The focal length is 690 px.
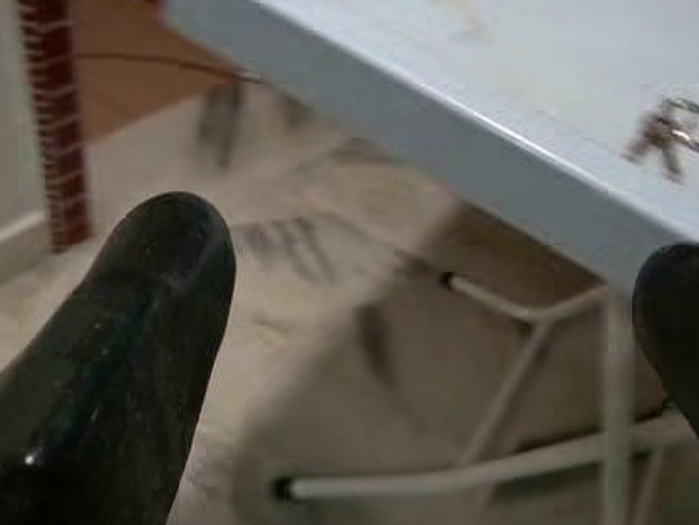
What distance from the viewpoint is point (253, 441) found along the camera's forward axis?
3.097ft

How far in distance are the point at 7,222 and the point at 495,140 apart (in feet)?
2.914

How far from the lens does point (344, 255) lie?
119.6 centimetres

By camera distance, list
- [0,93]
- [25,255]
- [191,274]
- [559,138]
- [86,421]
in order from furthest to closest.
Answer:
1. [25,255]
2. [0,93]
3. [559,138]
4. [191,274]
5. [86,421]

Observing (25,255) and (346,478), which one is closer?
(346,478)

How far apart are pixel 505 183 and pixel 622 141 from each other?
2.33 inches

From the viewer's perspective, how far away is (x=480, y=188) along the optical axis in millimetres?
301

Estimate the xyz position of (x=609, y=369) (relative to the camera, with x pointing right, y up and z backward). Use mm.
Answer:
(229, -94, -592)

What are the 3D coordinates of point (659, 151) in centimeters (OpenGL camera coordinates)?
(14.1, 5.0, -29.6)

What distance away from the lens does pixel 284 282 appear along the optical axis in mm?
1128

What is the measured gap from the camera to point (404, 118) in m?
0.305

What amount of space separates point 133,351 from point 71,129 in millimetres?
982

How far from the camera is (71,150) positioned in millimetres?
979

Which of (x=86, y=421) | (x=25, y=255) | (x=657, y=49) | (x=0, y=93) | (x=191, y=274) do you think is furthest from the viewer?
(x=25, y=255)

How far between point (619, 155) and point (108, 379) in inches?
10.67

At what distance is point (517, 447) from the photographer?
39.76 inches

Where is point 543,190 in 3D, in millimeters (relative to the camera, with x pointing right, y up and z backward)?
(83, 31, -284)

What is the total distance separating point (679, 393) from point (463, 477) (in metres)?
0.765

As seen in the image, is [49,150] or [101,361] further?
[49,150]

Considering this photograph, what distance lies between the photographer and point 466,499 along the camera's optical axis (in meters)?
0.947

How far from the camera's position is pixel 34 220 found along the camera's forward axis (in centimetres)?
101.5

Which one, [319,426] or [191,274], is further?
[319,426]

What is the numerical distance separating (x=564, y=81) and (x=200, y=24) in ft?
0.612
